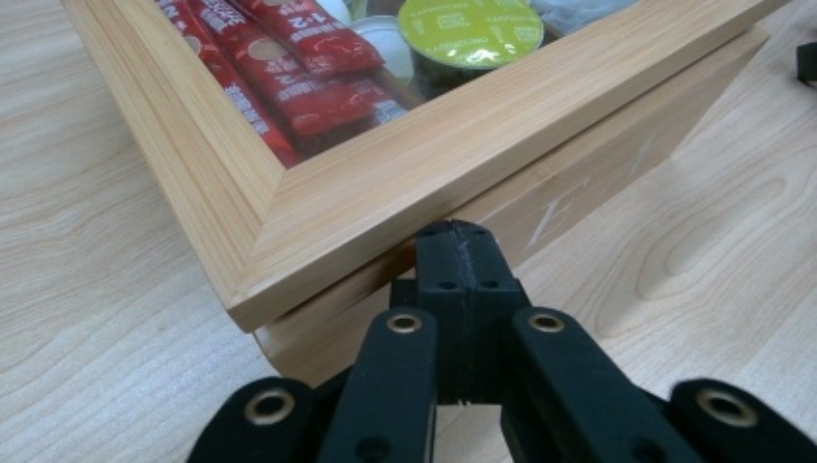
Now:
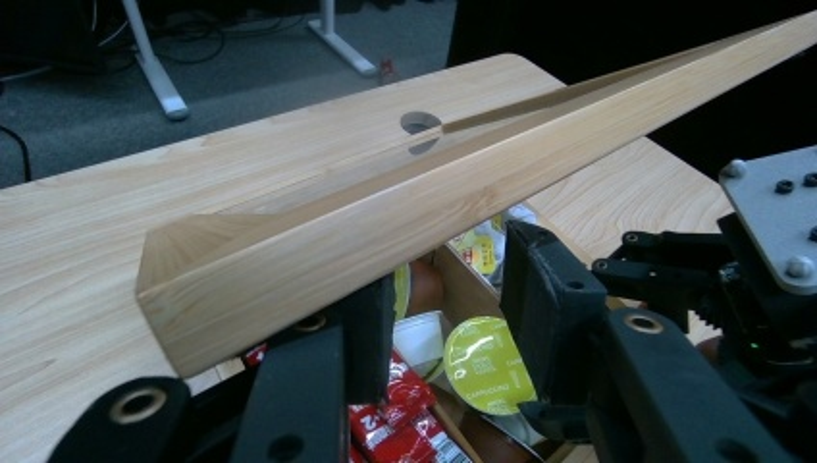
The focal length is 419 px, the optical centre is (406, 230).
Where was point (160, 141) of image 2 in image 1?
hidden
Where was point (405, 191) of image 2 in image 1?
moved
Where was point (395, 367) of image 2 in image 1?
[330, 28]
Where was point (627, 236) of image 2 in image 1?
moved
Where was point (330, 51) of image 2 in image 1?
out of view
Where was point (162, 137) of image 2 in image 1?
hidden
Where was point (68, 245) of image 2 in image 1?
out of view
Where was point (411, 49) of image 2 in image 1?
out of view
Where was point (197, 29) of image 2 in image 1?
out of view
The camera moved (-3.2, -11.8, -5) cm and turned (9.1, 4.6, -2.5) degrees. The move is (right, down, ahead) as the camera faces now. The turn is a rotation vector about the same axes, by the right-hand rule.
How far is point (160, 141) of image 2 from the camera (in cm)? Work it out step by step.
In image 1: hidden, so can't triangulate
Depth ≈ 141.0 cm
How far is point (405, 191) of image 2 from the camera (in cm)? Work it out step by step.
In image 1: it moved, so can't triangulate
Depth ≈ 7.3 cm
